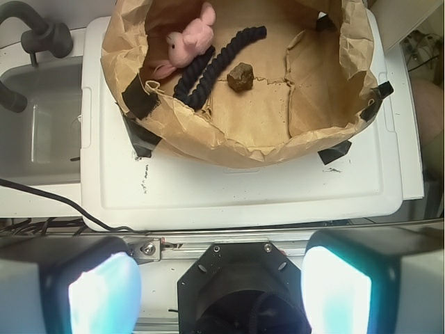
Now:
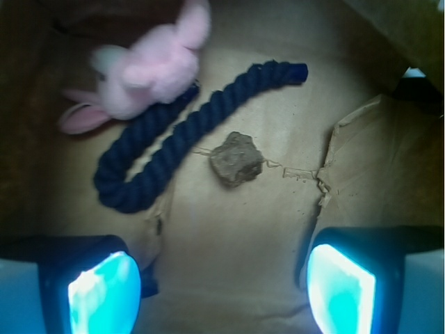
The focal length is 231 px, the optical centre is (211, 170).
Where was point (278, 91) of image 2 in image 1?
[254, 43]
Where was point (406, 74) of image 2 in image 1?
[318, 17]
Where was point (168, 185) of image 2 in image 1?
[209, 96]
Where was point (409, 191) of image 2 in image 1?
[338, 74]
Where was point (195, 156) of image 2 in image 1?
[219, 82]
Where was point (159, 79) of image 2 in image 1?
[198, 40]
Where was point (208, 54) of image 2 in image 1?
[215, 33]
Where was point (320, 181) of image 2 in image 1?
[287, 81]
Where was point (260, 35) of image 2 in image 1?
[238, 18]
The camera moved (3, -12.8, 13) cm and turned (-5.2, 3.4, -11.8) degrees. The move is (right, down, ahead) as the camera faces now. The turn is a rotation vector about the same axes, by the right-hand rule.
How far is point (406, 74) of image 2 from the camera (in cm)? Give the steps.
Same point in image 1: (318, 17)
Lens distortion: too large to triangulate
Depth by eye ≈ 14.5 cm
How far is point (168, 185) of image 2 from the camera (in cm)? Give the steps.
Same point in image 1: (209, 96)
Lens distortion: small
With the camera's turn undone = (209, 96) rotated by (5.2, -3.4, 11.8) degrees = (213, 72)
Disparity in y = 72 − 185 = -113 px
Pixels from centre = 72 − 170 = -98 px
Depth = (focal length × move down − pixels from centre × move ahead) ÷ disparity = (231 × (-12.8) − (-98) × 13) ÷ (-113) = (-2956.8 − (-1274)) ÷ (-113) = -1682.8 ÷ (-113) = 14.9 cm
